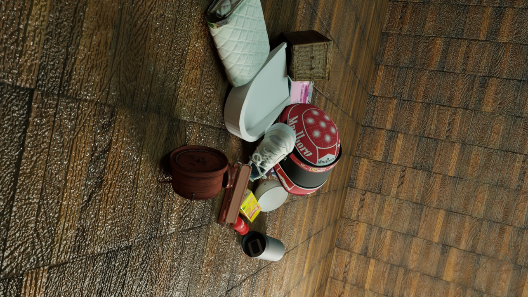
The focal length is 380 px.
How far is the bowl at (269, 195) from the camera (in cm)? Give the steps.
Opposite edges: (260, 210), (285, 190)
Actual size ≈ 10.4 cm
Size in pixels = √((285 - 260)² + (210 - 190)²) = 32 px
Distance = focal length × actual size / size in pixels = 380 × 10.4 / 32 = 123.5 cm
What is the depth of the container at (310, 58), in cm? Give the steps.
Opposite edges: (283, 41), (332, 41)
Actual size ≈ 14.6 cm
Size in pixels = 332 - 283 = 49 px
Distance = focal length × actual size / size in pixels = 380 × 14.6 / 49 = 113.2 cm
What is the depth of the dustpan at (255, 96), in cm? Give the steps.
Opposite edges: (286, 44), (223, 117)
Actual size ≈ 25.5 cm
Size in pixels = √((286 - 223)² + (117 - 44)²) = 96 px
Distance = focal length × actual size / size in pixels = 380 × 25.5 / 96 = 100.9 cm
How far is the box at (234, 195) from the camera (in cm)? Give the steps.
Opposite edges: (243, 163), (225, 226)
Actual size ≈ 18.2 cm
Size in pixels = √((243 - 225)² + (226 - 163)²) = 66 px
Distance = focal length × actual size / size in pixels = 380 × 18.2 / 66 = 104.8 cm
